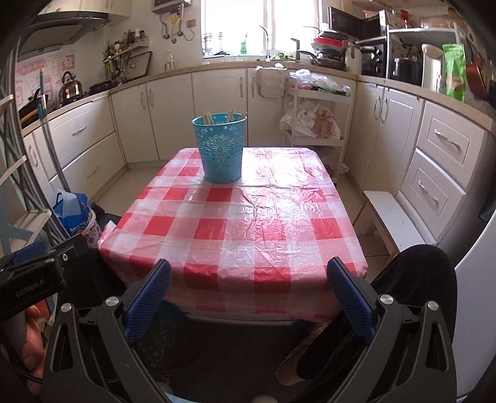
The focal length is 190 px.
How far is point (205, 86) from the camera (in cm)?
107.3
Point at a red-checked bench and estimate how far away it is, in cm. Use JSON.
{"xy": [248, 229], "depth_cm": 35.5}
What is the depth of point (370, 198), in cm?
70.8
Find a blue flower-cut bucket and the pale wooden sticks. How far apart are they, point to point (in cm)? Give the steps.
Blue flower-cut bucket: pixel (220, 148), depth ≈ 41.9 cm
Pale wooden sticks: pixel (208, 118), depth ≈ 45.6 cm
Difference in the image plane ≈ 10.8 cm
Depth difference = 45.6 - 41.9 = 3.7 cm
Total distance = √(difference in the image plane² + depth difference²) = √(10.8² + 3.7²) = 11.4 cm
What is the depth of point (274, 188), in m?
0.46
